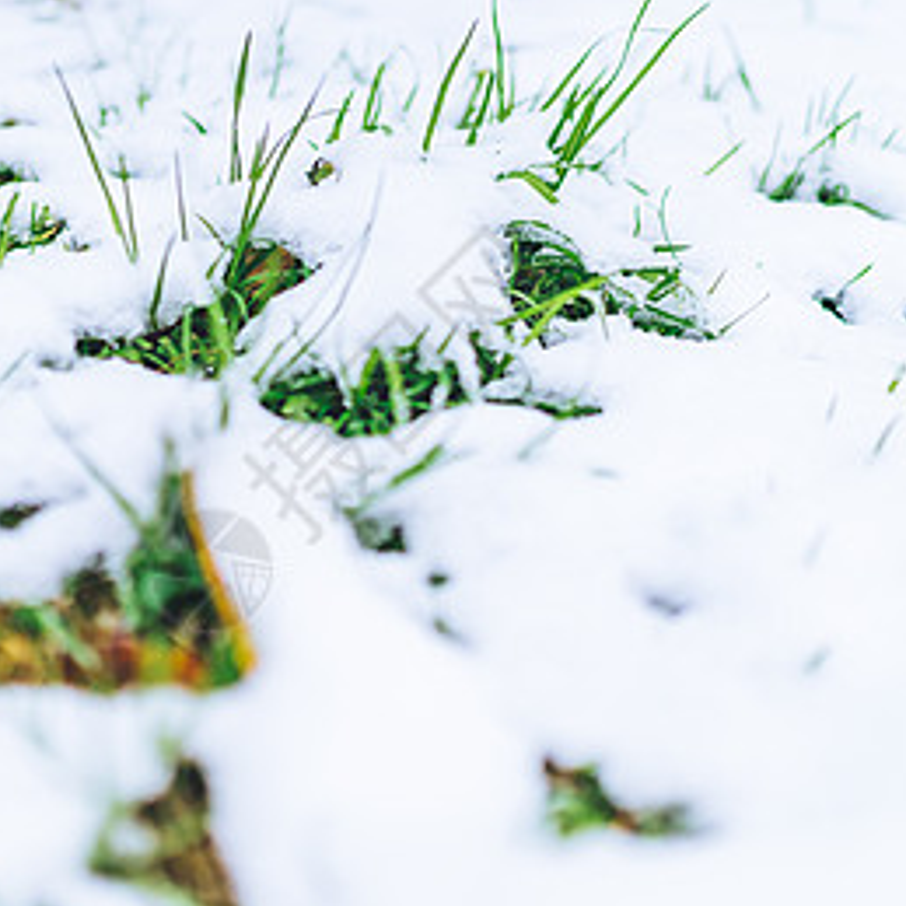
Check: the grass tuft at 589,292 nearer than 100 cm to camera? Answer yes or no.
Yes.
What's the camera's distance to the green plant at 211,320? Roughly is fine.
55 cm, roughly.
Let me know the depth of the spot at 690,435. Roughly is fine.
It's roughly 52 cm from the lens.
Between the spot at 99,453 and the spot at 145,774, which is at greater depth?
Probably the spot at 99,453.
